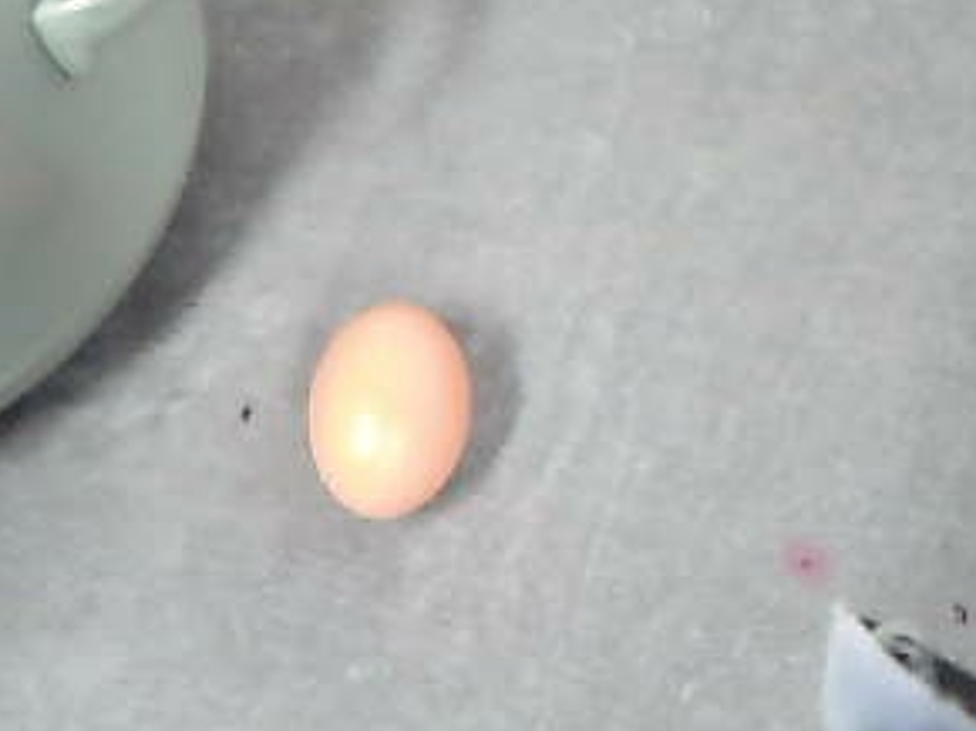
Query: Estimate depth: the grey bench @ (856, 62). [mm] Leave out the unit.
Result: 438
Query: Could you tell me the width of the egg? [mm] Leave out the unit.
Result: 44
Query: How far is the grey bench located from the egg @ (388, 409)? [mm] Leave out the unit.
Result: 176
